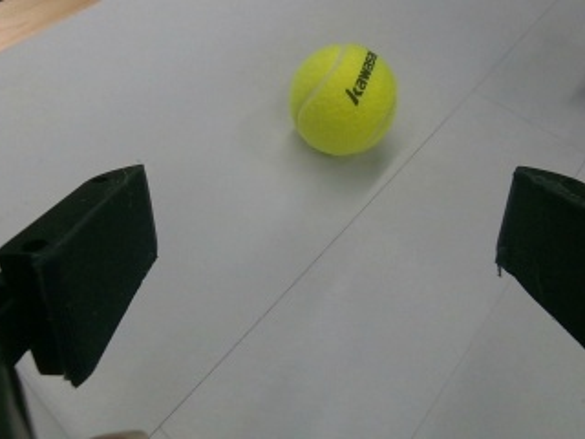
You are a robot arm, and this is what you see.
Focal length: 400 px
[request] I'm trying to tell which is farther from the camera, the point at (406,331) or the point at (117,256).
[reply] point at (406,331)
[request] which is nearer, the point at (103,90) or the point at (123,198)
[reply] point at (123,198)
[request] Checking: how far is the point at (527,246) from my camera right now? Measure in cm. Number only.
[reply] 8.5
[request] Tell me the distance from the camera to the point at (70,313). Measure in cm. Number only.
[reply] 6.8
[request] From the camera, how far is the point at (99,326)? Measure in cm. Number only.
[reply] 7.6
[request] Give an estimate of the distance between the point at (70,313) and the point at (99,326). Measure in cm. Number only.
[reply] 0.9
